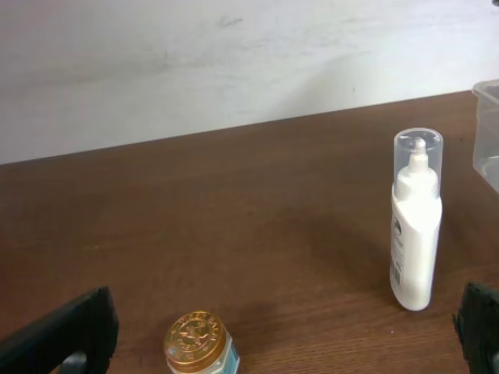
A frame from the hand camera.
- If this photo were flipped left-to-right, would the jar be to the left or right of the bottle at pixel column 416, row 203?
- right
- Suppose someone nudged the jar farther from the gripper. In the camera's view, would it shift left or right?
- left
